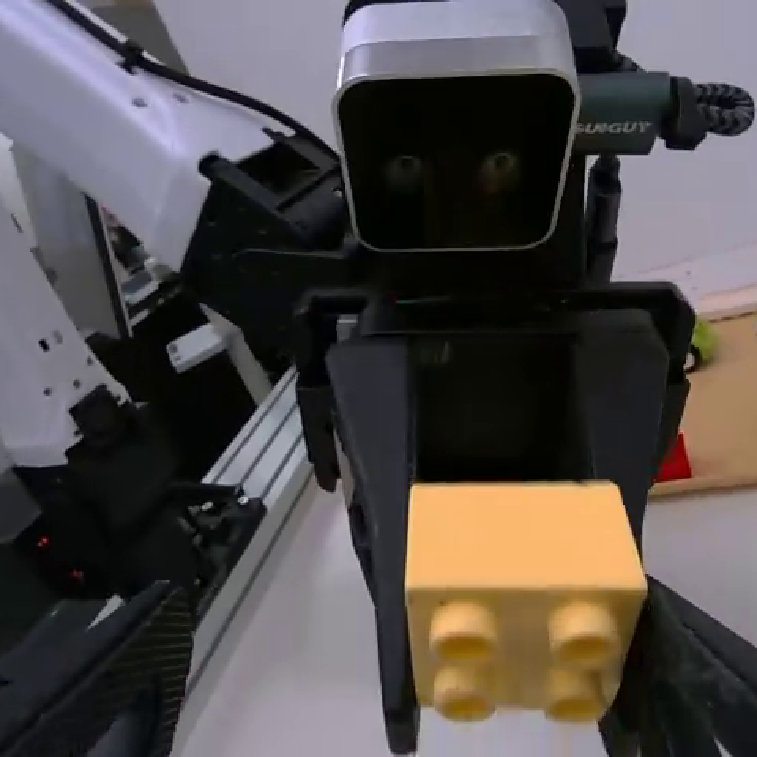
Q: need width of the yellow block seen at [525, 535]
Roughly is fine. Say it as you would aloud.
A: Thirty-two millimetres.
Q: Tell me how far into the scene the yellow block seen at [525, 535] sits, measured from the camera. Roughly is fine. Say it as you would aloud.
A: Ninety millimetres.
